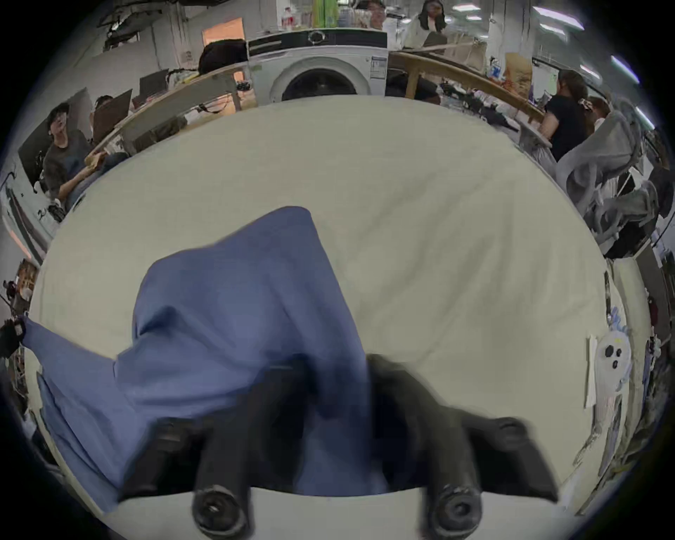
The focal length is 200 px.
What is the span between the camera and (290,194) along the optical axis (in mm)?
182

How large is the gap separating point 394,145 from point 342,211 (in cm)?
16.5

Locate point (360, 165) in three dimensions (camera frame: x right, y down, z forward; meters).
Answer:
(0.026, -0.120, 0.208)

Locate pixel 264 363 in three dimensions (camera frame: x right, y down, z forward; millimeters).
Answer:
(-36, 46, 88)

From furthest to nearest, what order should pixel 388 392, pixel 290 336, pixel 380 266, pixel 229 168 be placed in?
pixel 229 168 → pixel 380 266 → pixel 290 336 → pixel 388 392

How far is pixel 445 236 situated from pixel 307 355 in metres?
0.142

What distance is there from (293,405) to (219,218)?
0.576 ft

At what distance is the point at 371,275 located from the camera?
5.33 inches

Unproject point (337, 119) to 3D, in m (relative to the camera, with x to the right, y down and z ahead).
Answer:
(0.000, -0.282, 0.306)

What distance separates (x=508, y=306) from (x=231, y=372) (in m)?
0.195

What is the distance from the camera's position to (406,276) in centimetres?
13.4

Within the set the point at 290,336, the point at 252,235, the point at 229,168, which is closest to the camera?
the point at 290,336

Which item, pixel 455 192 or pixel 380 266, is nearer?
pixel 380 266

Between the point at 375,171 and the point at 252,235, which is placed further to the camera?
the point at 375,171

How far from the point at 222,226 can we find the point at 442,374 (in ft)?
0.687

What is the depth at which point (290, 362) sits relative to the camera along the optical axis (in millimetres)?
89

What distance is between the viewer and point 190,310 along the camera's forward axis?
0.090 meters

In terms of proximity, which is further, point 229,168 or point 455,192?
point 229,168

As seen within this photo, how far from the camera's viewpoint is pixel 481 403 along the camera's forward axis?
0.088 meters

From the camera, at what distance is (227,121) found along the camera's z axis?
1.261ft

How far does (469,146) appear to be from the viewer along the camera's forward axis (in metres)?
0.270

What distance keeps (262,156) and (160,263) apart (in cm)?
19.8

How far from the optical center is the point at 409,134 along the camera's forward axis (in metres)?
0.268
